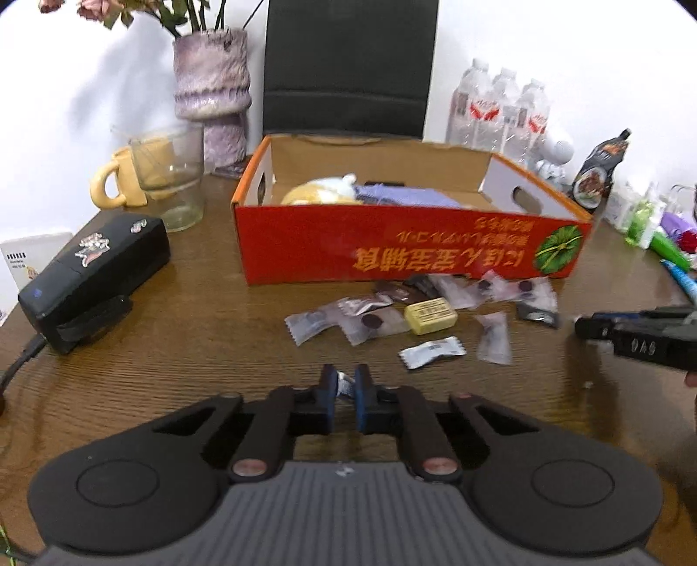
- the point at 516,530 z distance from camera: 0.04 m
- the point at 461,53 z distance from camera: 0.46 m
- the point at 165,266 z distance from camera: 0.27 m
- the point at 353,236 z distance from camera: 0.23 m
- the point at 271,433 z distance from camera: 0.07 m
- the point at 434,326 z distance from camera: 0.22 m
